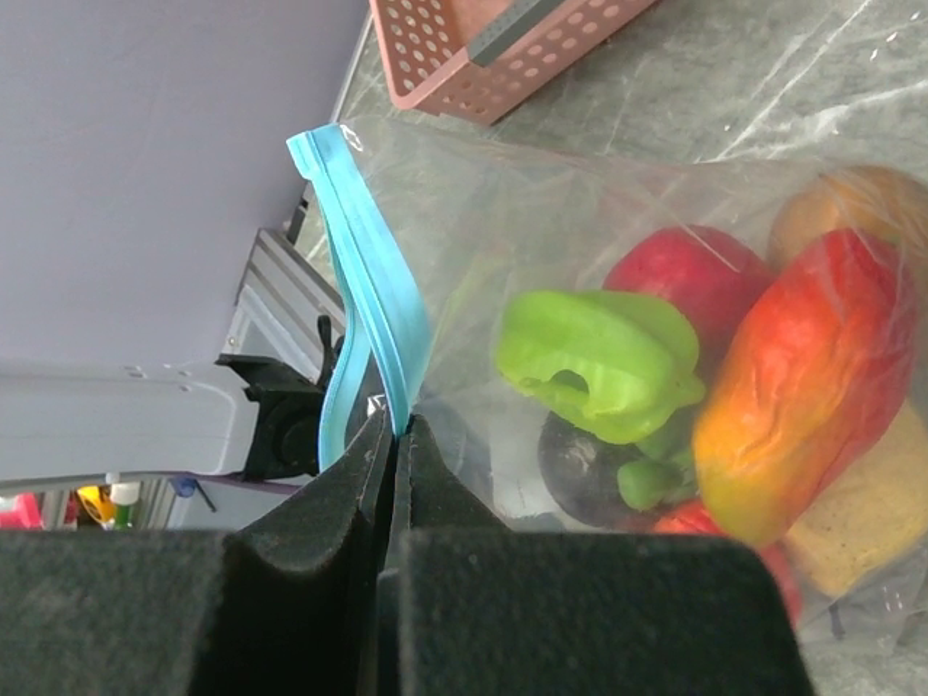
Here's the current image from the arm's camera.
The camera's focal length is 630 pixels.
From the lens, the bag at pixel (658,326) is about 226 millimetres away.
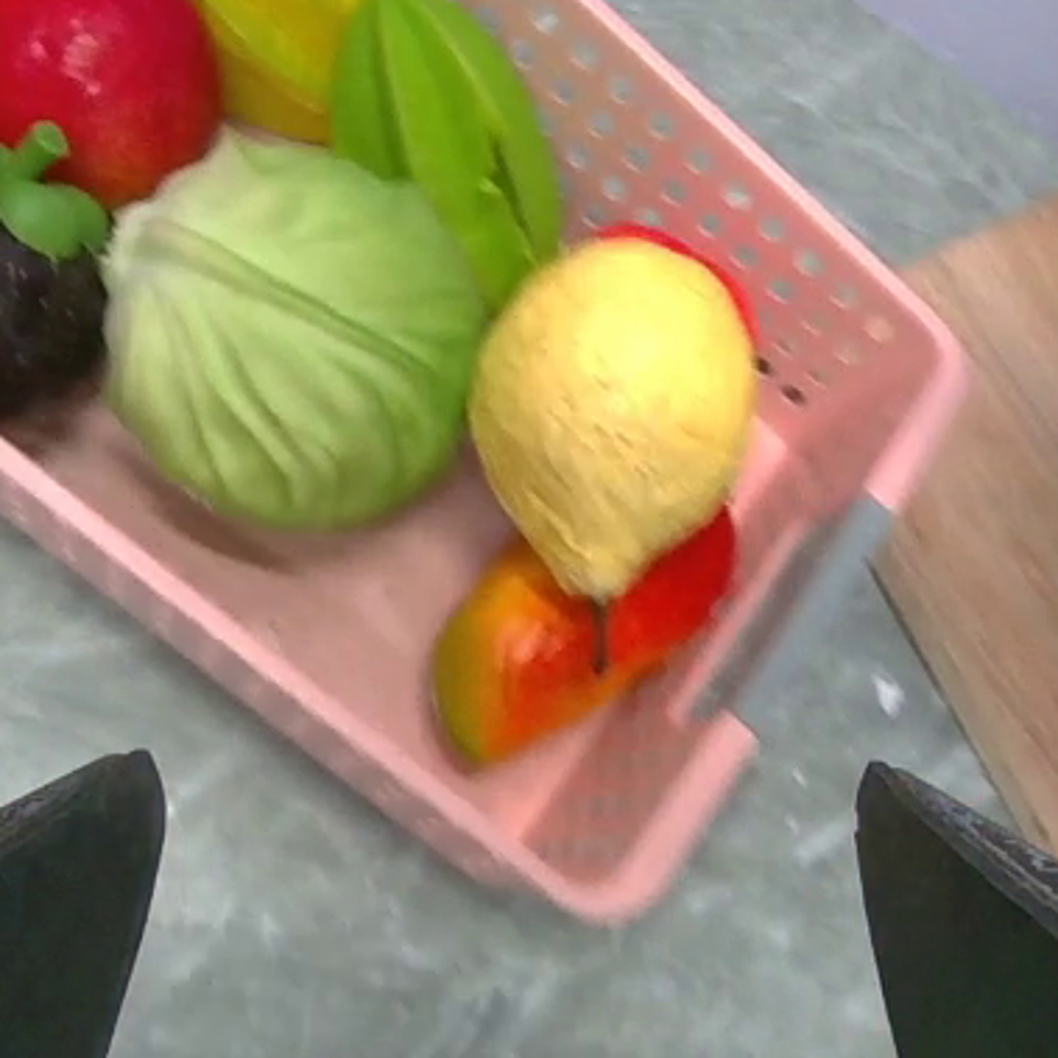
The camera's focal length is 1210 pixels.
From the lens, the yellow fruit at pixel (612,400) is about 283 millimetres away.
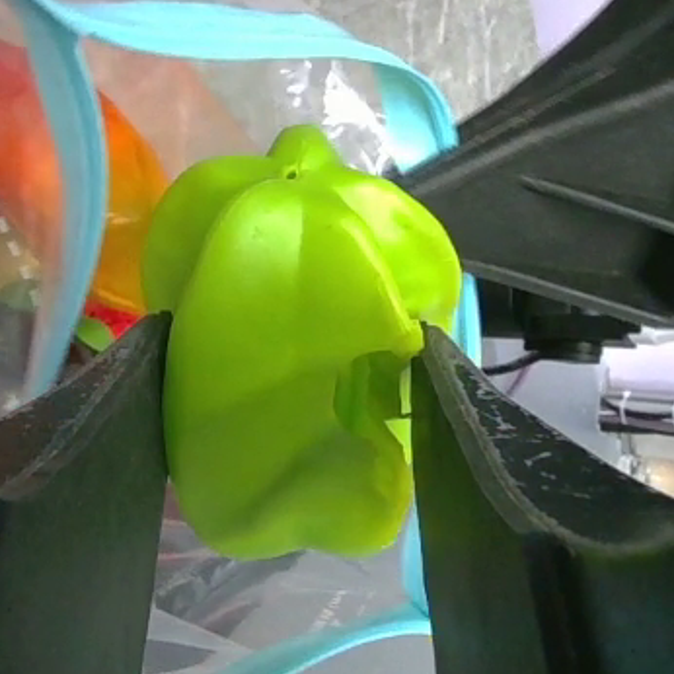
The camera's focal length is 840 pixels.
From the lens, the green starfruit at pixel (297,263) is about 132 millimetres away.
